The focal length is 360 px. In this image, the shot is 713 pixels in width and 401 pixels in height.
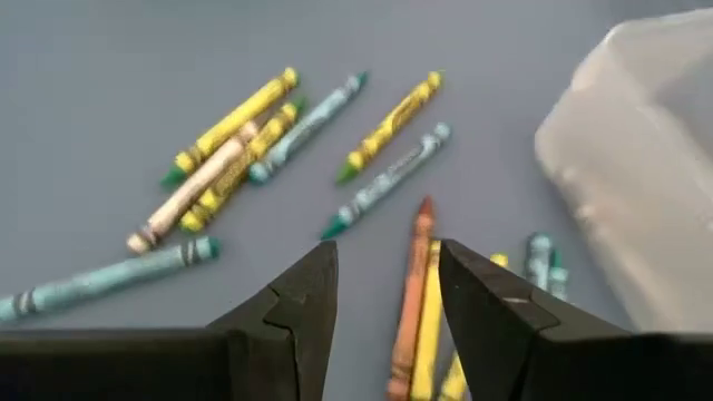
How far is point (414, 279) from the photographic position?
0.527 ft

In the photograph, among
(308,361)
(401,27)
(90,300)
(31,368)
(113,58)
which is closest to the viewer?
(31,368)

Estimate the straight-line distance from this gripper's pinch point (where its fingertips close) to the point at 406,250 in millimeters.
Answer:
64

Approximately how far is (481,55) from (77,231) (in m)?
0.238

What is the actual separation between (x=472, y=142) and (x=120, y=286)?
0.183 metres

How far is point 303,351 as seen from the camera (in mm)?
64

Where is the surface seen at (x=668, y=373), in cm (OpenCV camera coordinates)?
(3.3, 1.8, 3.8)

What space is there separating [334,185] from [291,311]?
11.9cm

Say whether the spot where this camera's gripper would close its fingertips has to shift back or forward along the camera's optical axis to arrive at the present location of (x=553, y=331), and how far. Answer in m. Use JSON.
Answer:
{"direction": "back", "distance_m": 0.051}

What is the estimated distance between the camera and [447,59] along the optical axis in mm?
224

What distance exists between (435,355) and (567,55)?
0.212 m

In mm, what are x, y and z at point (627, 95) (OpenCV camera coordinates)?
(106, -40, 140)

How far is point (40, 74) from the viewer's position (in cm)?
18.5

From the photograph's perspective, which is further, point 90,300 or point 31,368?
point 90,300

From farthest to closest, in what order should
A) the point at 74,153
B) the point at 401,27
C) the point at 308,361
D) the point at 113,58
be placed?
the point at 401,27
the point at 113,58
the point at 74,153
the point at 308,361

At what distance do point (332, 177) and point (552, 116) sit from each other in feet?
0.384

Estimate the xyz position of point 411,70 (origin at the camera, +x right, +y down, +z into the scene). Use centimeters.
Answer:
(3.3, -7.6, 21.7)

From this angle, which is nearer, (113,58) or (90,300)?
(90,300)

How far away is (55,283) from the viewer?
0.147m

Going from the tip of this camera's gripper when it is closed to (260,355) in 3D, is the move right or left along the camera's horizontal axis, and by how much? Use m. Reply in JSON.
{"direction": "left", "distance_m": 0.022}

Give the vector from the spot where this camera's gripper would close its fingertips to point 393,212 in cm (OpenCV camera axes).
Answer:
(0.8, -1.2, 6.9)

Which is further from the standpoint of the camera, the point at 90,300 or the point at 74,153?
the point at 74,153

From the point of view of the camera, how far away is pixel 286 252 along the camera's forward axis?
0.164m

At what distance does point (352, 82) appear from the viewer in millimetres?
205

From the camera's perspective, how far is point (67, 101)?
18.1 cm

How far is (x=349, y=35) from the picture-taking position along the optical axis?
22.2cm

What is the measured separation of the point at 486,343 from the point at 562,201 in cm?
14.6
